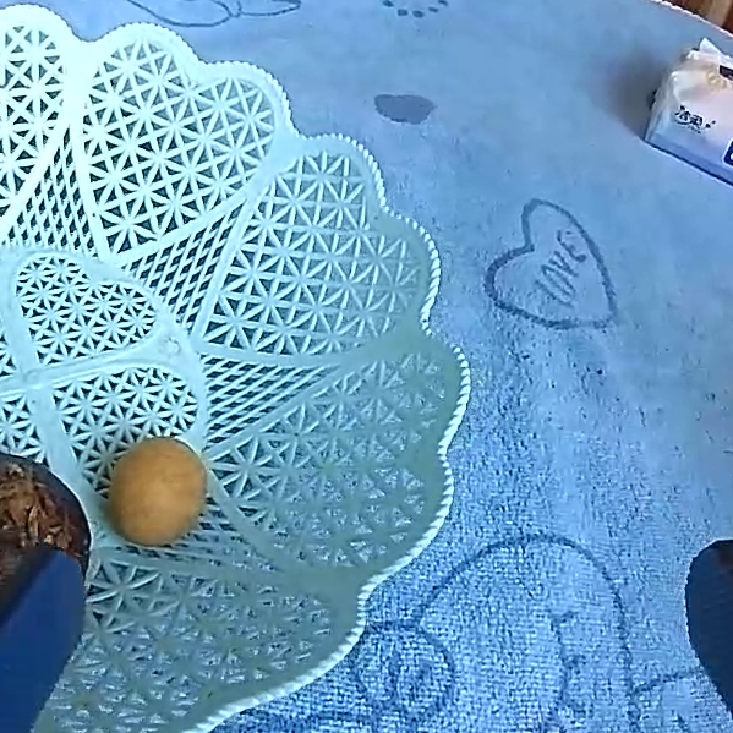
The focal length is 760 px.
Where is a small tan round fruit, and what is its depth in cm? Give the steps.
Position in the image: (158, 491)
Edges: (106, 488), (208, 496)
Apparent size = sqrt((208 - 106)^2 + (496 - 488)^2) = 102 px
Physical size: about 2.5 cm
Distance = focal length * physical size / apparent size = 760 * 2.5 / 102 = 18.6 cm
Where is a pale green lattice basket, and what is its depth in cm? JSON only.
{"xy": [168, 176], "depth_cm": 23.9}
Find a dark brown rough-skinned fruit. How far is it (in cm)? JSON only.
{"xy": [3, 525], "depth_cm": 14.6}
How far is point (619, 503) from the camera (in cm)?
22.6
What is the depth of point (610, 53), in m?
0.475
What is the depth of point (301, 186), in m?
0.234
